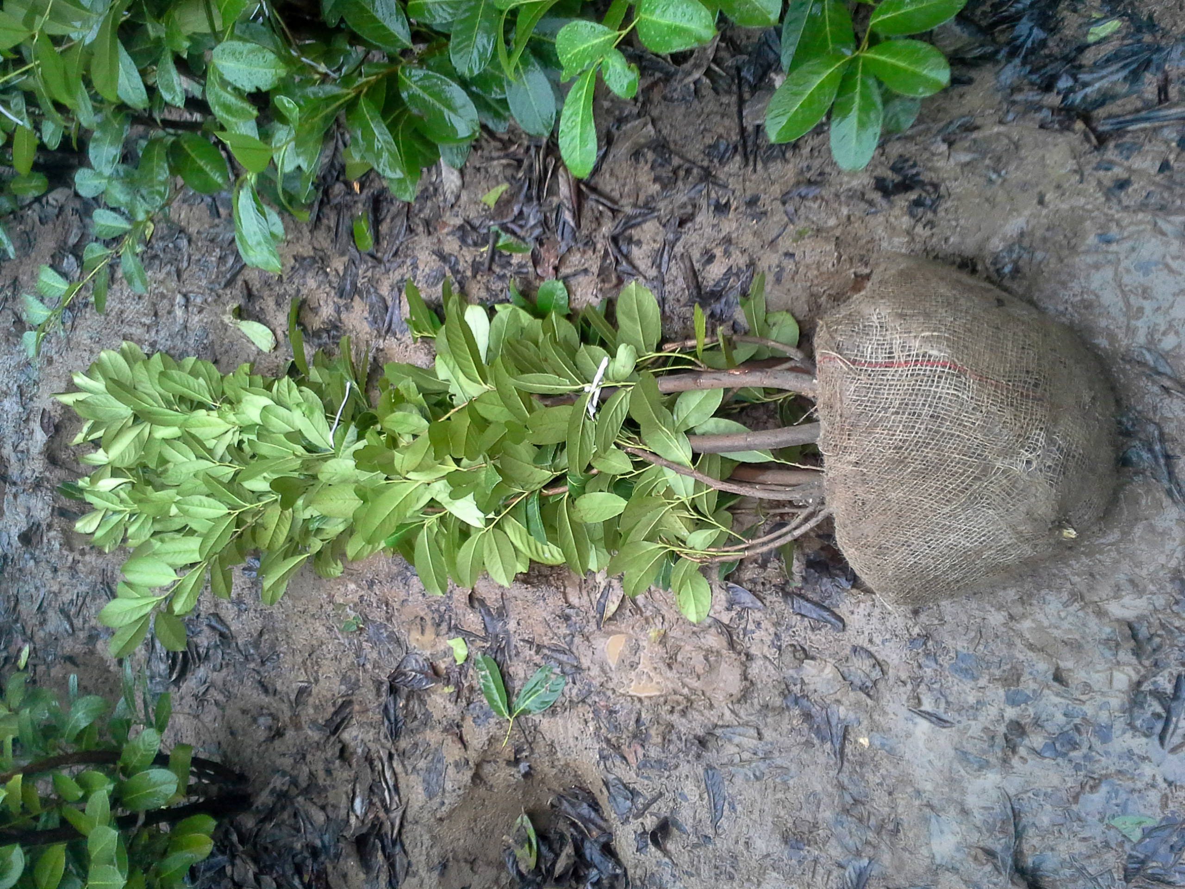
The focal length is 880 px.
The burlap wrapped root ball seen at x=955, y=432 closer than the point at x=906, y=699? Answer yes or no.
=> Yes.
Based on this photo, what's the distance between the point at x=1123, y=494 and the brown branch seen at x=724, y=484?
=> 0.54 metres.
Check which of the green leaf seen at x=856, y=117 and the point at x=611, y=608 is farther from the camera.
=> The point at x=611, y=608.
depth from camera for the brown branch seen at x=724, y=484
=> 1.25 metres.
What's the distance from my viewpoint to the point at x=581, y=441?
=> 1.24 metres.
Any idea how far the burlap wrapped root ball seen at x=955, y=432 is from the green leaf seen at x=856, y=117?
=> 0.41 metres.
